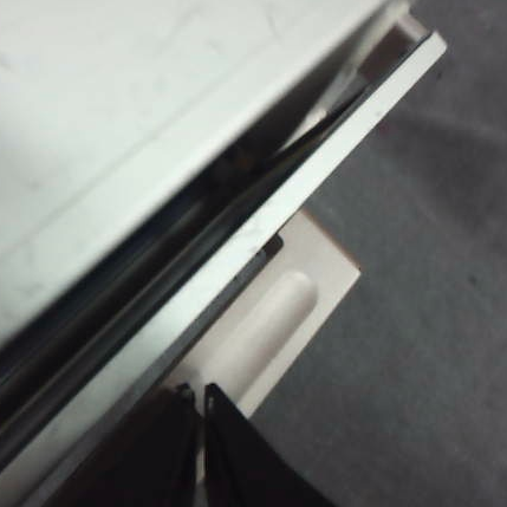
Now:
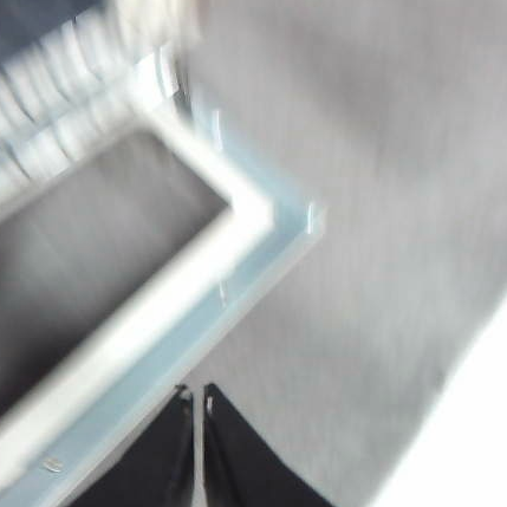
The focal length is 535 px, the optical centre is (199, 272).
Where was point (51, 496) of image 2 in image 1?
out of view
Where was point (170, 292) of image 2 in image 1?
hidden
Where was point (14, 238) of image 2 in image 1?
hidden
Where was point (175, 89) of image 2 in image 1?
hidden
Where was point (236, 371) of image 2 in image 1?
out of view
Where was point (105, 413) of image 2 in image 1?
out of view
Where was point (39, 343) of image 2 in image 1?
out of view
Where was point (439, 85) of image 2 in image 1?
out of view
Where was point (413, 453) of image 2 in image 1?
out of view
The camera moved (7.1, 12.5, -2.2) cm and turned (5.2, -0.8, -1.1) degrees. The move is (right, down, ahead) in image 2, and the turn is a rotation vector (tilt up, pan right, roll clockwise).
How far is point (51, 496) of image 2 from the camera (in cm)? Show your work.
In image 1: out of view, so can't triangulate
Depth by eye ≈ 23.2 cm
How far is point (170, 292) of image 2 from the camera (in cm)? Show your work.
In image 1: hidden, so can't triangulate
Depth by eye ≈ 28.1 cm
